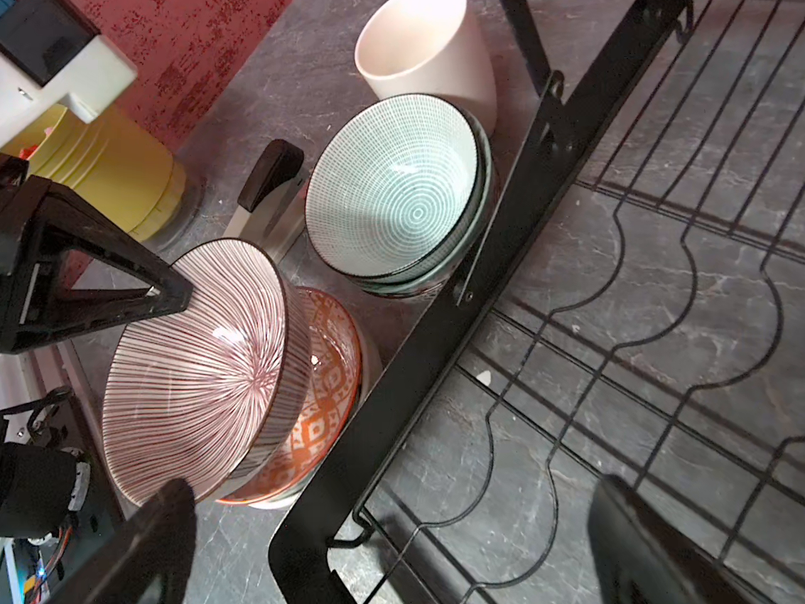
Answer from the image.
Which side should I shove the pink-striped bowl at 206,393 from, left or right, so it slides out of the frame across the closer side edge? right
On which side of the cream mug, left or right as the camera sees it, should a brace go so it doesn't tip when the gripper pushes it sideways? right
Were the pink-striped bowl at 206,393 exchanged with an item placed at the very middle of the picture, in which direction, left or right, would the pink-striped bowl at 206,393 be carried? right
